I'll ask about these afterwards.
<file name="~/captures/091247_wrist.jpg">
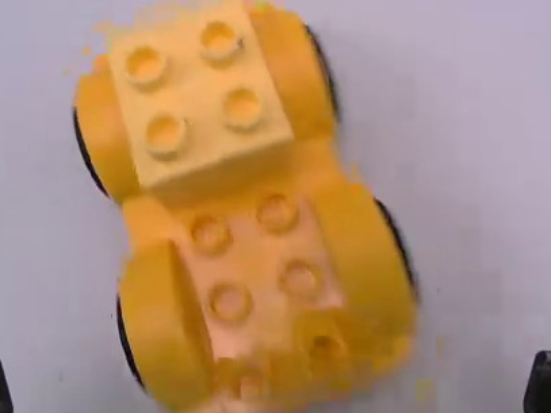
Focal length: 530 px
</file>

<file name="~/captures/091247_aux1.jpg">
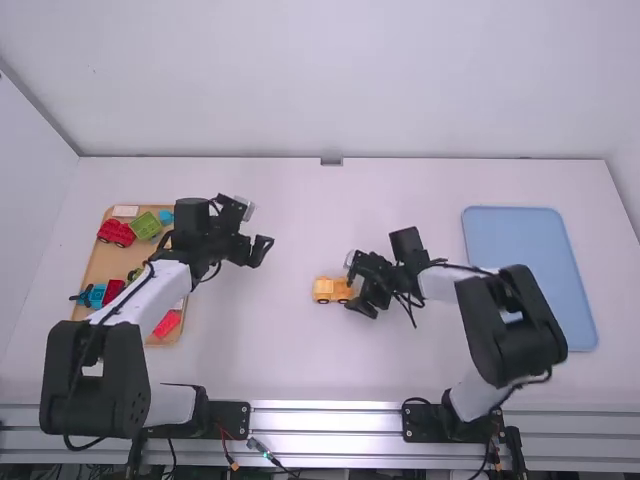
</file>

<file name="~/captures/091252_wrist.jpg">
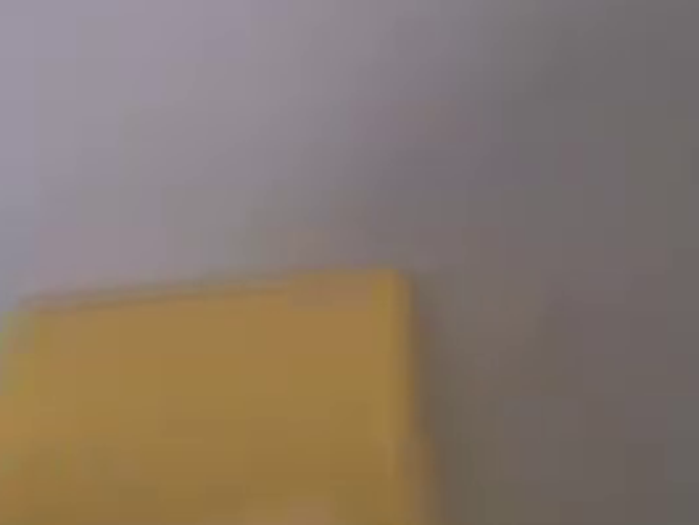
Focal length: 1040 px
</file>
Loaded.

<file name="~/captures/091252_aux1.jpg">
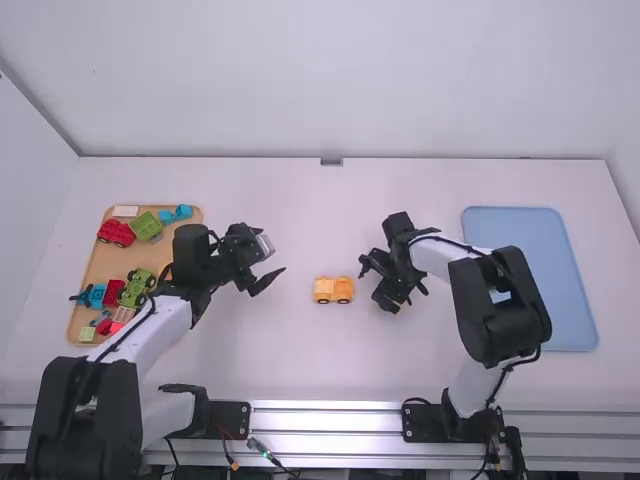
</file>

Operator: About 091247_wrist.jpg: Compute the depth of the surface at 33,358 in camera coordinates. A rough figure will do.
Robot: approximately 13 centimeters
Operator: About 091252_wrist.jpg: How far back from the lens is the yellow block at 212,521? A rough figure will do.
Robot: approximately 7 centimeters
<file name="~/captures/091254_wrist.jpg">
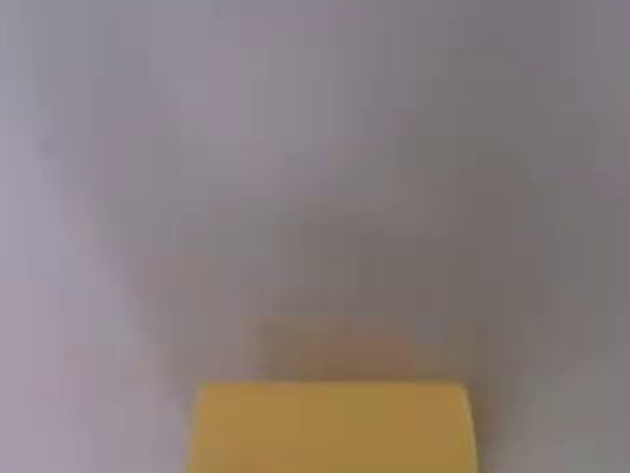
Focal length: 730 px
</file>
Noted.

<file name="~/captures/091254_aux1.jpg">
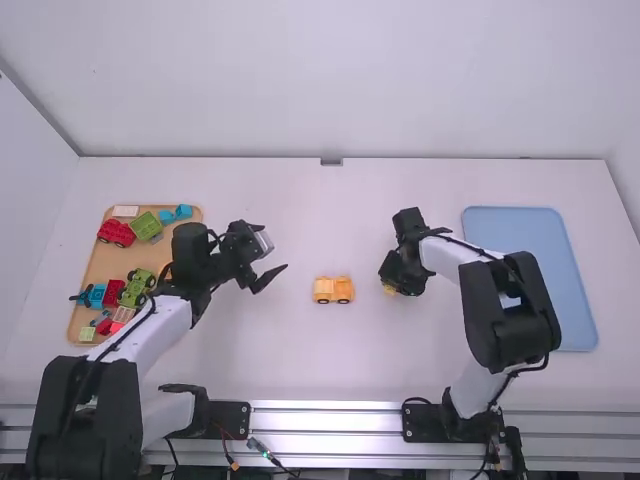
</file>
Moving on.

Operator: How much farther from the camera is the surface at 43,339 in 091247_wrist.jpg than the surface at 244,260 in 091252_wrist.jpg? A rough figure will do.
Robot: 5 centimeters
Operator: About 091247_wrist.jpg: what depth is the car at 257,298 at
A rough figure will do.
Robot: approximately 11 centimeters
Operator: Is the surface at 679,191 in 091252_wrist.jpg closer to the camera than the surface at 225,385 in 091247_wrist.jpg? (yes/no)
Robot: yes
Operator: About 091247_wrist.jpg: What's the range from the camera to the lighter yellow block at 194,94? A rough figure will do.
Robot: approximately 11 centimeters
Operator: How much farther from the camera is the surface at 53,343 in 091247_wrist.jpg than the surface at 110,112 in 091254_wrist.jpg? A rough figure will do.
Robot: 4 centimeters
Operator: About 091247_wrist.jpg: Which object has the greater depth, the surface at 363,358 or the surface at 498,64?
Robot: the surface at 498,64
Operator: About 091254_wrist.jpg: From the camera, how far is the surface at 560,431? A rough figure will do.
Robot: approximately 9 centimeters
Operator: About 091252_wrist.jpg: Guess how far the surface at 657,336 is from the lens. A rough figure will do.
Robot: approximately 8 centimeters
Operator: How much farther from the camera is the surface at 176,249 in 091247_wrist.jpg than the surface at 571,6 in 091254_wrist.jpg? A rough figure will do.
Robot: 4 centimeters
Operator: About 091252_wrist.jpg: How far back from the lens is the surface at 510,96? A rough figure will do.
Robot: approximately 8 centimeters
